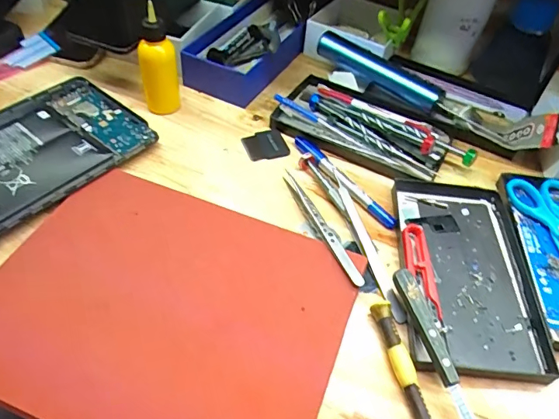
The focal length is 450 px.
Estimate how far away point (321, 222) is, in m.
0.364
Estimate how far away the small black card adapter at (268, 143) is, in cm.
45.1
